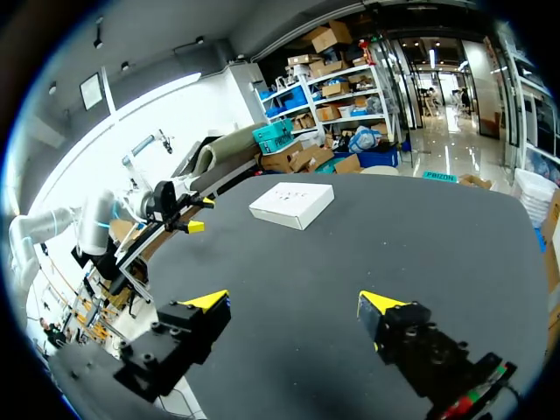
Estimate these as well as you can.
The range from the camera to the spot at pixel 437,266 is 225 mm.
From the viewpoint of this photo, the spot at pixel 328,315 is 243 mm away.
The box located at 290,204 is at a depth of 472 mm.
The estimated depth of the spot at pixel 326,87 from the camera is 2040 mm.
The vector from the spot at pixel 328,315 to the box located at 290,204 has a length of 299 mm.
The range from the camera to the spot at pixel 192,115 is 2579 mm.
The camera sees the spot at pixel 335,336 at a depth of 212 mm.
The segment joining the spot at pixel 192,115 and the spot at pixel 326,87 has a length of 2396 mm.
